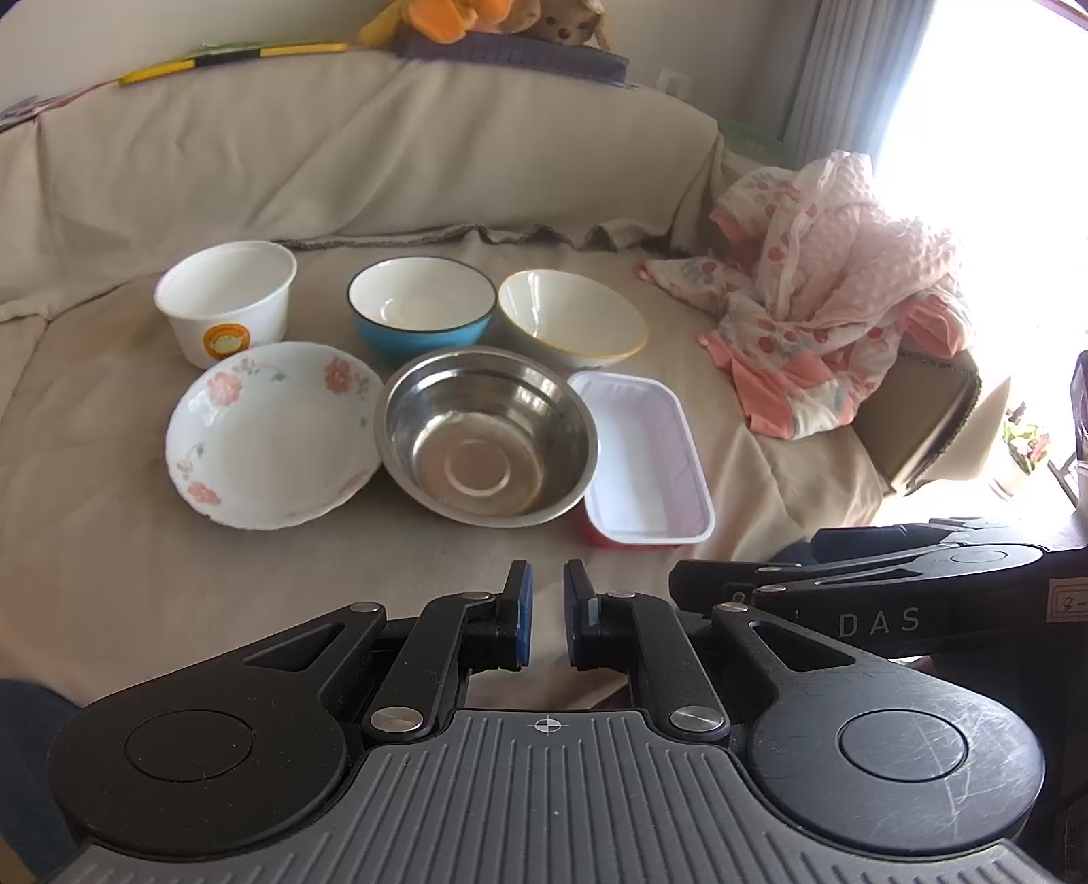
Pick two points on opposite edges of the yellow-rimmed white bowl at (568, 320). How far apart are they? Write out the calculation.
Physical span: about 14.5 cm
Opposite edges: (499, 296), (641, 348)
Apparent span = sqrt((641 - 499)^2 + (348 - 296)^2) = 151 px
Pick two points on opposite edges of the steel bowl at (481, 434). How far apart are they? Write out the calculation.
Physical span: about 16.1 cm
Opposite edges: (383, 392), (588, 483)
Apparent span = sqrt((588 - 383)^2 + (483 - 392)^2) = 224 px
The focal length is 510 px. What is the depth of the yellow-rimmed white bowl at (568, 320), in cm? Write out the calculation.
Depth = focal length * physical span / apparent span = 510 * 14.5 / 151 = 49.0 cm
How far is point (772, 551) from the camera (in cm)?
44.2
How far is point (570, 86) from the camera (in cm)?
61.1
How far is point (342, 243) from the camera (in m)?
0.596
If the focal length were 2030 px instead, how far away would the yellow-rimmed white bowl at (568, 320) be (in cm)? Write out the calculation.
Depth = focal length * physical span / apparent span = 2030 * 14.5 / 151 = 194.9 cm
